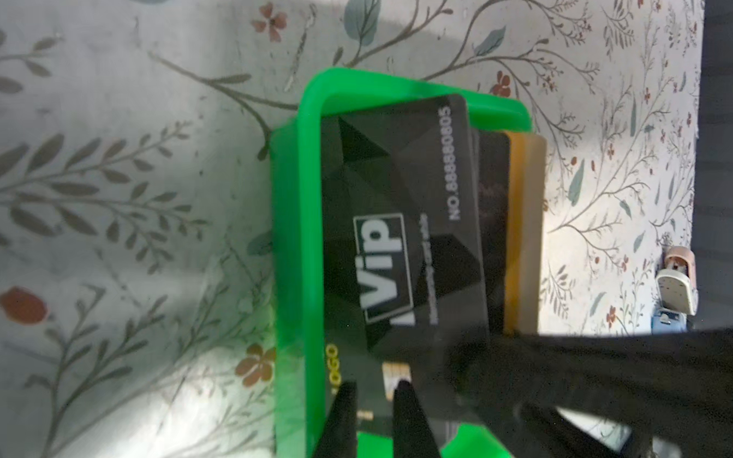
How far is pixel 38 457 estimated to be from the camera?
0.308 feet

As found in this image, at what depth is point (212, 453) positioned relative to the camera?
0.395 feet

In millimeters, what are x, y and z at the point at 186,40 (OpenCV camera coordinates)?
(-49, -48, 97)

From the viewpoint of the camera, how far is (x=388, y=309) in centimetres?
10.4

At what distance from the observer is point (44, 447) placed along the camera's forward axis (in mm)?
94

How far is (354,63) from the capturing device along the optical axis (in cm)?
12.9

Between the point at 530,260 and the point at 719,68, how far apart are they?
0.530 metres

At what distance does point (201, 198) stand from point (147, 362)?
0.044 metres

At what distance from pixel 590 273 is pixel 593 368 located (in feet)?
0.745

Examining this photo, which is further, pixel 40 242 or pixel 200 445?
pixel 200 445

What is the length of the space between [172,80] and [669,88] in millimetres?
439

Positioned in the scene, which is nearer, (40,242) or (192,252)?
(40,242)

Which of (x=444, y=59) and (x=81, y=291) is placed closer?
(x=81, y=291)

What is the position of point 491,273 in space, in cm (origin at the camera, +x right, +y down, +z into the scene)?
(4.0, 1.3, 11.8)

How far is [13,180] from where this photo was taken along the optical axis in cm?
8.2

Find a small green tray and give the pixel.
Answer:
[295,217]

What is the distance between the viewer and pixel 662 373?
83 mm

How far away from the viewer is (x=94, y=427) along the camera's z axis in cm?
10.0
